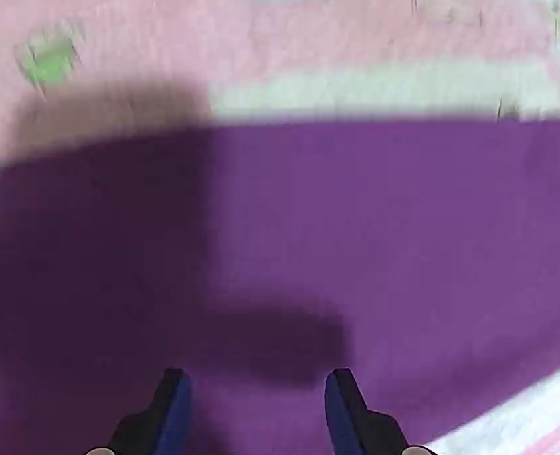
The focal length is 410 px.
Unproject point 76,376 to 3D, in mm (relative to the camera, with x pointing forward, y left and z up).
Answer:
(115, 67, -48)

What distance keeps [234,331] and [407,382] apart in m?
0.065

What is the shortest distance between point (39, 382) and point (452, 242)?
0.160 m

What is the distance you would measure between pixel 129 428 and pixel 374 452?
54 millimetres

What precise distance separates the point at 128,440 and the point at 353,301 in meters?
0.089

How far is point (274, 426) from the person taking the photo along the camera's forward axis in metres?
0.122

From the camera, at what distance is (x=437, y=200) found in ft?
0.511

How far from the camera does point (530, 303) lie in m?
0.150

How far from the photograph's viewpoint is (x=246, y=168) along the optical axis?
148 mm

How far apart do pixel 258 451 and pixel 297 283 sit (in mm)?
58

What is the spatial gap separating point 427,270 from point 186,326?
0.090 meters

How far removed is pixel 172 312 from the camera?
128 millimetres

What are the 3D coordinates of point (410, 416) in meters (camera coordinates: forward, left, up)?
(0.130, -0.048, -0.067)

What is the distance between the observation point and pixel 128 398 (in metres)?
0.117

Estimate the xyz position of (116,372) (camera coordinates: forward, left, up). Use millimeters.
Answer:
(118, 53, -46)

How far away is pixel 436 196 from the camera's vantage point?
0.512 feet

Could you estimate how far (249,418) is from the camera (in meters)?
0.122

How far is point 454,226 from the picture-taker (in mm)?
153
